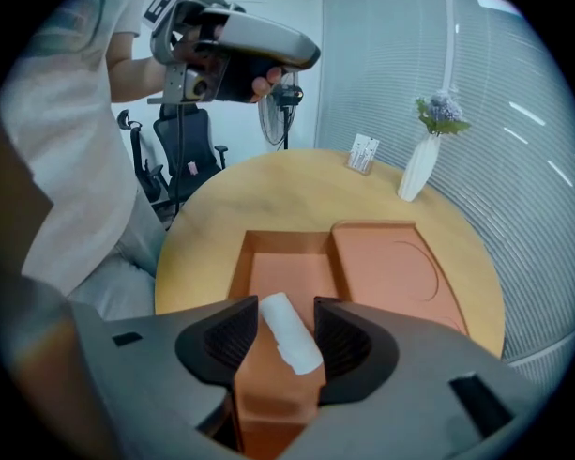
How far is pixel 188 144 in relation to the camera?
110.6cm

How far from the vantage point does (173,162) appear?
3.618 ft

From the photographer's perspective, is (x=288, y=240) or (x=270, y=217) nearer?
(x=288, y=240)

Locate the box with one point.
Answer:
(239, 267)

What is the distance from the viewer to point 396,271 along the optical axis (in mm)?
132

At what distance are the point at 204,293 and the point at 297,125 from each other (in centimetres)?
165.9

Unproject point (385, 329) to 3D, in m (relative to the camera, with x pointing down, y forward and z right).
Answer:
(0.048, 0.052, 0.047)

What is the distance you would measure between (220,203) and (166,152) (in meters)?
1.42

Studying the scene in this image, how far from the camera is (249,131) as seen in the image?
1.29 metres

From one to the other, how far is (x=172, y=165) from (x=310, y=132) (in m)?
1.51

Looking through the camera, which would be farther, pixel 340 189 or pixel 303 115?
pixel 303 115

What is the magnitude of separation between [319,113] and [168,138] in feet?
4.95

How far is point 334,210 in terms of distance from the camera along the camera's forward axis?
1.052ft

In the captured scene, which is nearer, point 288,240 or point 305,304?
point 305,304

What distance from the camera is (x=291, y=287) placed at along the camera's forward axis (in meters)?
0.18

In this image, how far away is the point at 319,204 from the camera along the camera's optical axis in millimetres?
336

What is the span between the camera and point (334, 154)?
2.109 feet

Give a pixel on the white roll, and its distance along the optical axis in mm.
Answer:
(288, 335), 123 mm

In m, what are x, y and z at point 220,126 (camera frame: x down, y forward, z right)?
(-1.079, 1.190, -0.689)
